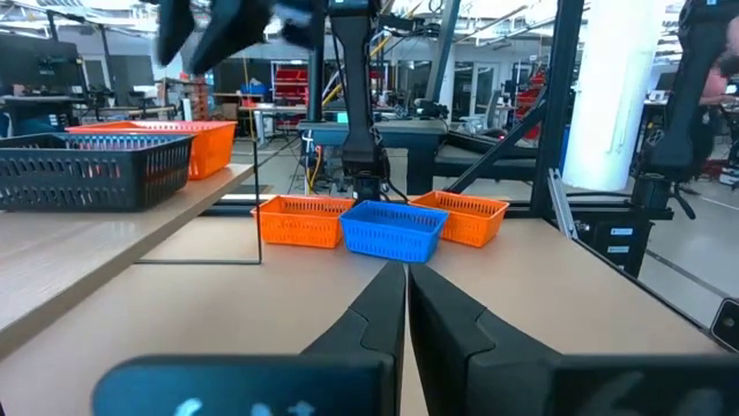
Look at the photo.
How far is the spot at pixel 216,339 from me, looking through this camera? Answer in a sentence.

Seen from the camera, the spot at pixel 216,339 lies at a depth of 34.8 cm.

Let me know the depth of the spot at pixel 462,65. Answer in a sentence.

The estimated depth of the spot at pixel 462,65 from the camera is 332.3 cm.

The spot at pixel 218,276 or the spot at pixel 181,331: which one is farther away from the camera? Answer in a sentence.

Of the spot at pixel 218,276 and the spot at pixel 181,331, the more distant from the viewpoint is the spot at pixel 218,276.

